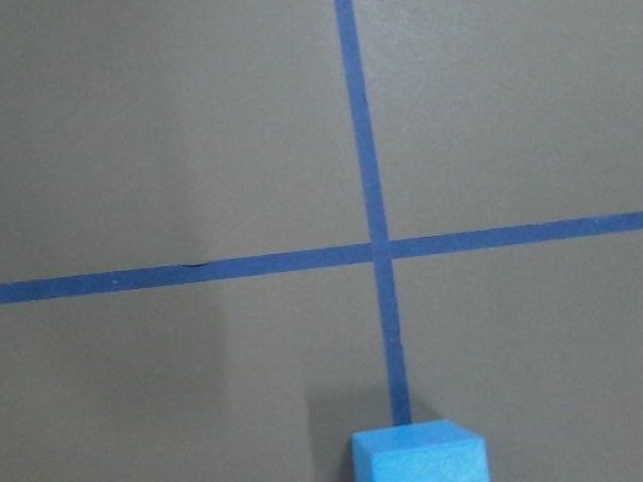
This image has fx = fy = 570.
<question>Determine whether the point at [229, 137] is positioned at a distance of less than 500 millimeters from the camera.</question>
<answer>Yep.</answer>
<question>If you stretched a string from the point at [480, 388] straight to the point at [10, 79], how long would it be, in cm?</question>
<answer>Approx. 29.1 centimeters.</answer>
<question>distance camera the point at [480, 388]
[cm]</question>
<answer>Approx. 29.6 centimeters.</answer>
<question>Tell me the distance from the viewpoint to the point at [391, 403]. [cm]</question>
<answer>Approx. 29.0 centimeters.</answer>
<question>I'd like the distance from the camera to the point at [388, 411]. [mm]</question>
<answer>Approx. 289 millimeters.</answer>
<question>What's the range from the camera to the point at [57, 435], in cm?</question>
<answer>Approx. 26.7 centimeters.</answer>
